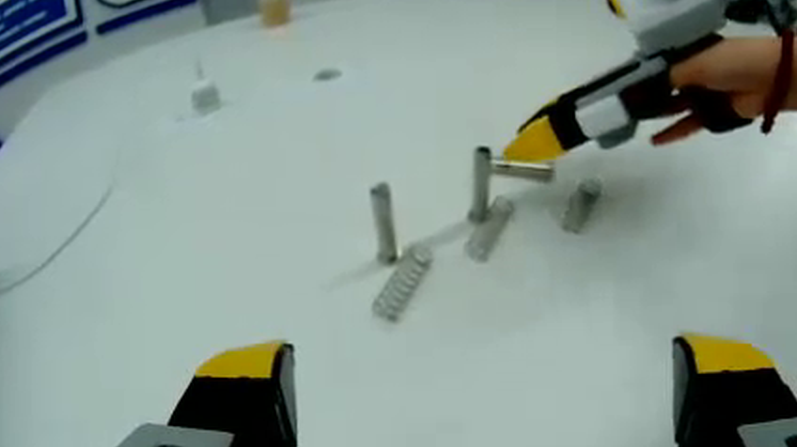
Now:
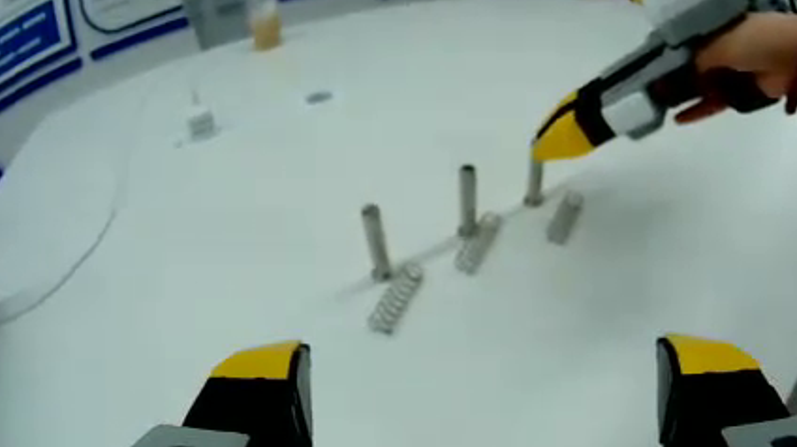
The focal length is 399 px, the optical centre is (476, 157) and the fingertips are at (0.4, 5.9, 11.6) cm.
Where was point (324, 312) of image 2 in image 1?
[325, 297]
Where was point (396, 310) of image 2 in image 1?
[402, 296]
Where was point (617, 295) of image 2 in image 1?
[629, 291]
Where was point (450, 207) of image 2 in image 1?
[462, 189]
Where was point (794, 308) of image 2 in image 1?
out of view
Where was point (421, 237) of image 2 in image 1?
[431, 221]
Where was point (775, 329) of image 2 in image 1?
[784, 333]
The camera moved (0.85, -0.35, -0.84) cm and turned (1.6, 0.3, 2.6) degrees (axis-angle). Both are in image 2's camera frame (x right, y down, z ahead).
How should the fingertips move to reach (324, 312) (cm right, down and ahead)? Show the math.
Same point in image 1: (325, 297)
Lens distortion: too large to triangulate
Depth ≈ 23.2 cm
Right of the camera ≈ -9.9 cm
Down from the camera ≈ 10.1 cm
Offset = (right, down, depth) − fingertips = (-9.9, 10.1, 23.2) − (0.4, 5.9, 11.6) = (-10.3, 4.2, 11.6) cm
If I closed now, would that point be between the fingertips? no
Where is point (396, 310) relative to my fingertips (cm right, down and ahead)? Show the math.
Same point in image 1: (402, 296)
Lens distortion: too large to triangulate
Depth ≈ 23.4 cm
Right of the camera ≈ -5.0 cm
Down from the camera ≈ 9.6 cm
Offset = (right, down, depth) − fingertips = (-5.0, 9.6, 23.4) − (0.4, 5.9, 11.6) = (-5.4, 3.7, 11.8) cm
If I closed now, would that point be between the fingertips? no
